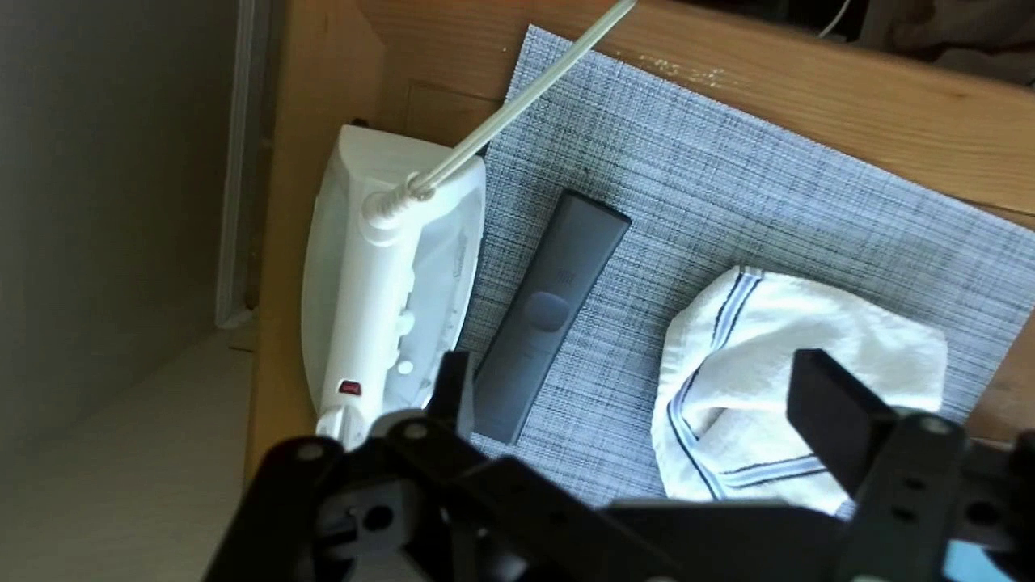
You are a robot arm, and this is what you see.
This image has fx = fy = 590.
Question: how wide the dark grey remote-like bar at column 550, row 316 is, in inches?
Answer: The dark grey remote-like bar at column 550, row 316: about 1.7 in.

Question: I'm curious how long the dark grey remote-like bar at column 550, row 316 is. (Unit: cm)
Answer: It's about 19.0 cm long.

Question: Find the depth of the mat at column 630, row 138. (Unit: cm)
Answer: 41.5 cm or so.

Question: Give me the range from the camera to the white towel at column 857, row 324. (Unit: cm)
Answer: Maybe 43.8 cm.

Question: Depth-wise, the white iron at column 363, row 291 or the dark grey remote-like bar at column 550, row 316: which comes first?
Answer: That's the white iron.

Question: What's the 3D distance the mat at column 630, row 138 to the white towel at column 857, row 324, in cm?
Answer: About 21.7 cm.

